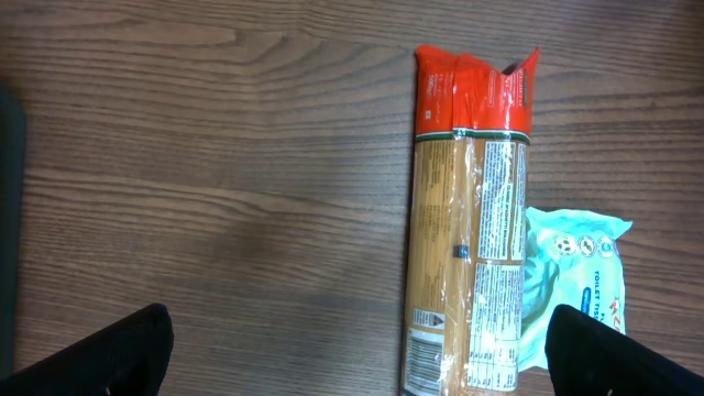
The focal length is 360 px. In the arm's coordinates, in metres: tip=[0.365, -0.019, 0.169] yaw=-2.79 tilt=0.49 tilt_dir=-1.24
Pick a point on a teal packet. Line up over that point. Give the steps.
Teal packet: pixel (573, 259)
Going straight down, the gripper lands at: (350, 250)
Error right in the picture: about 0.153 m
Error up in the picture: about -0.002 m
Picture right, in the arm's axes = (cos(yaw), sin(yaw)) = (cos(-2.79), sin(-2.79)) = (-0.939, -0.344)
Picture up, in the arm's axes = (-sin(yaw), cos(yaw)) = (0.344, -0.939)
Move = error right * picture right + error up * picture up = 0.153 * (-0.939, -0.344) + (-0.002) * (0.344, -0.939) = (-0.144, -0.051) m
Target = tip + move = (0.365, -0.019) + (-0.144, -0.051) = (0.221, -0.070) m
Length of the move = sqrt((-0.144)^2 + (-0.051)^2) = 0.153 m
Already lined up (within 0.02 m)? 0.153 >= 0.02, so no
